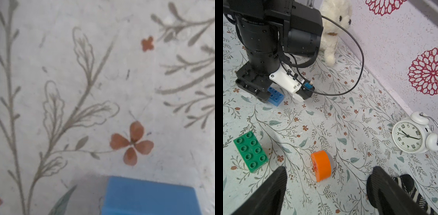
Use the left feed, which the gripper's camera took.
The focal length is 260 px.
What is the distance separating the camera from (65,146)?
0.296ft

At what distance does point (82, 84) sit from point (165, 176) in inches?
1.57

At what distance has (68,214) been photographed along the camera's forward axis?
9.7 cm

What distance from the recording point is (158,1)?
2.94 inches

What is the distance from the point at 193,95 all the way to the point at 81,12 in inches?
1.54

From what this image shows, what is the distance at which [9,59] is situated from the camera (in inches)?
3.37

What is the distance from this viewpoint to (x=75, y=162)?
0.299ft

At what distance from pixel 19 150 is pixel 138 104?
0.145ft

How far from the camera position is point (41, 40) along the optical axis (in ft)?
0.271

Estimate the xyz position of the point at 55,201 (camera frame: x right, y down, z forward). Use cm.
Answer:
(-1.9, 3.3, 9.6)

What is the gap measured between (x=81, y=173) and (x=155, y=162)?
26 mm

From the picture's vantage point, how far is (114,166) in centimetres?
8.9

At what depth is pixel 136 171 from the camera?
0.289ft

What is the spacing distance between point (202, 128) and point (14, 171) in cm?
6.7

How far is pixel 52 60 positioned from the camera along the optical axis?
84 mm

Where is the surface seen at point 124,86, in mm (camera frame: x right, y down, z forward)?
(5, -6, 82)

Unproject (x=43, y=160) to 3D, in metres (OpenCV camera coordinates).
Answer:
(-0.022, 0.018, 0.093)

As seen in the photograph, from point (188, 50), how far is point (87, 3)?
0.031 metres
